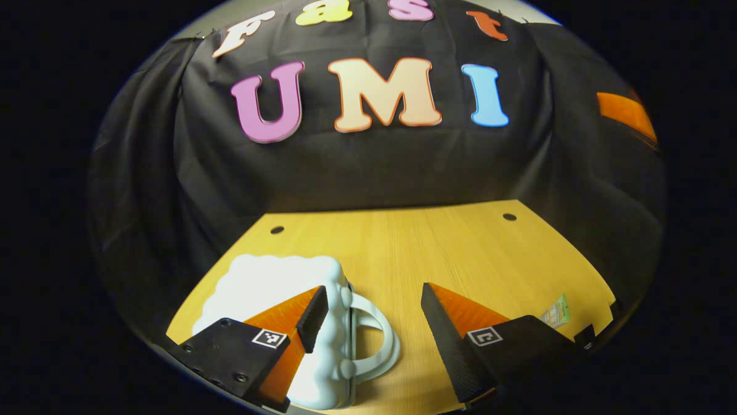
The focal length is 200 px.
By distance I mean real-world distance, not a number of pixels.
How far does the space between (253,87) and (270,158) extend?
320 millimetres

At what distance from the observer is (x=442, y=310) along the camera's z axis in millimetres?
104

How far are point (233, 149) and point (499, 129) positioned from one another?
39.43 inches

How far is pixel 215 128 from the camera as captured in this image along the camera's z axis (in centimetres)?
56.7

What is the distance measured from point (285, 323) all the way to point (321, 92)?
642 millimetres

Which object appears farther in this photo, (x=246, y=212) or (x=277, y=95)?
(x=246, y=212)

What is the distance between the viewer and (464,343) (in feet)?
0.209

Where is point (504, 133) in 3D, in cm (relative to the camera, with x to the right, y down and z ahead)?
(46.4, -28.7, 51.4)

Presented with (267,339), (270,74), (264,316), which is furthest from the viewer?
(270,74)

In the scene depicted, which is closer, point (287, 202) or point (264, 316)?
point (264, 316)

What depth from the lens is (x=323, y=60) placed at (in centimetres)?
43.1

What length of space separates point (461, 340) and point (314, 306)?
0.097m

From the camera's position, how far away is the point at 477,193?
2.150 ft

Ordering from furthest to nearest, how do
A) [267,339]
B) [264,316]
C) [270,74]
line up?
[270,74] → [264,316] → [267,339]

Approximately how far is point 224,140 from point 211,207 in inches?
14.01

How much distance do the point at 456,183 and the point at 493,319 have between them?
63.9cm

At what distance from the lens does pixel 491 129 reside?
51.5cm

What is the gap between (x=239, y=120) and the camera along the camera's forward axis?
0.557 metres

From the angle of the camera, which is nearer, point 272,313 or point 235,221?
point 272,313

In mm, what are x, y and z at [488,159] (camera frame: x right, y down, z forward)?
(418, -192, 579)

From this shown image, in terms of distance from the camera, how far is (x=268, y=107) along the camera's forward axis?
53.2 centimetres

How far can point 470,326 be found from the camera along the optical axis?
0.256ft

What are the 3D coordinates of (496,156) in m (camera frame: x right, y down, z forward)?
(0.448, -0.203, 0.567)
